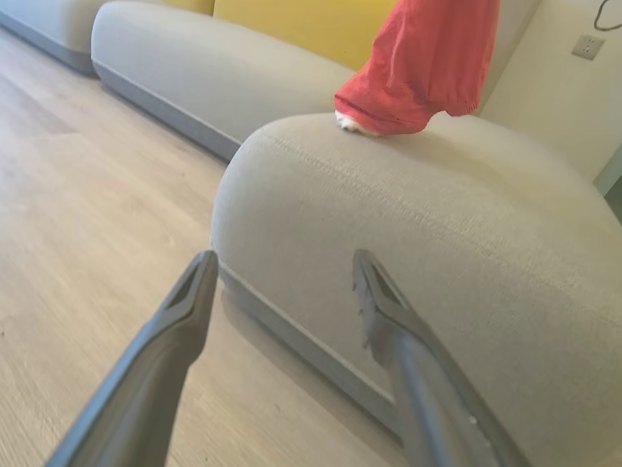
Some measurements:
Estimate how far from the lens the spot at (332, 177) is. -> It's about 41.1 centimetres away.
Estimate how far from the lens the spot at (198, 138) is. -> It's about 110.9 centimetres away.
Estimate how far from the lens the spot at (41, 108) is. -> It's about 104.0 centimetres away.
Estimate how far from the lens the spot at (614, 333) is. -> It's about 31.6 centimetres away.
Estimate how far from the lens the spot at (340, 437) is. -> It's about 49.9 centimetres away.
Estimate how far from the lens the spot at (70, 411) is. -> It's about 41.0 centimetres away.
